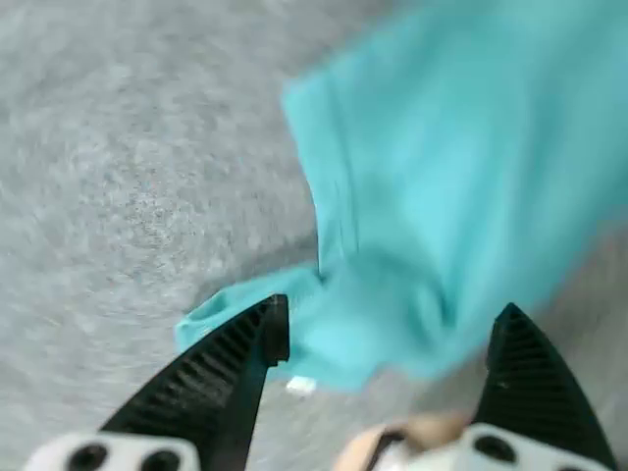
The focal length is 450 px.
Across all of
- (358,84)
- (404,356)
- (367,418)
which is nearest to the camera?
(358,84)

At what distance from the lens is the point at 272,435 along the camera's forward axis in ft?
0.834

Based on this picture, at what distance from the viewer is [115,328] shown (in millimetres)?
234

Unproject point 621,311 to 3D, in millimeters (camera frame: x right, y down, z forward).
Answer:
(155, 39, 218)

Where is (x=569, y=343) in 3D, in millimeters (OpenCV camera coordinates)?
(134, 57, 226)

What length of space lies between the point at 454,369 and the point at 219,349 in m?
0.168

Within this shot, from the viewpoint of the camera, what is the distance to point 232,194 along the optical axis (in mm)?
205

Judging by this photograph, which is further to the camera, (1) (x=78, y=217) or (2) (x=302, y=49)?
(1) (x=78, y=217)

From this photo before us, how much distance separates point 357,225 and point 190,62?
0.098 meters

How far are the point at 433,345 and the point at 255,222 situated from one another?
100mm

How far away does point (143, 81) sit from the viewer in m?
0.190

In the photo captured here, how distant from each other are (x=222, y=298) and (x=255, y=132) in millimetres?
83

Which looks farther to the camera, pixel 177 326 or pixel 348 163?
pixel 177 326

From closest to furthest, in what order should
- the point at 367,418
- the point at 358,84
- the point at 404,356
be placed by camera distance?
the point at 358,84, the point at 404,356, the point at 367,418

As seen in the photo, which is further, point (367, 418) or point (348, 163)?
point (367, 418)

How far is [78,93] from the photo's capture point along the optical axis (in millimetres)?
193

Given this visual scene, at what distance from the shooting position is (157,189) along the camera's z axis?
0.675 feet

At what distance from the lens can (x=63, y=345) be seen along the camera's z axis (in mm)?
239

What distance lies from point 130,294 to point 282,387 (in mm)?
93

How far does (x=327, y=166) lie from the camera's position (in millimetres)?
192

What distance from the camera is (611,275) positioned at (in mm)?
212

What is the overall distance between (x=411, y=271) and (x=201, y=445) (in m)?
0.137

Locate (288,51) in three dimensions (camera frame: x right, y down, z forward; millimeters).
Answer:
(-6, -73, 182)
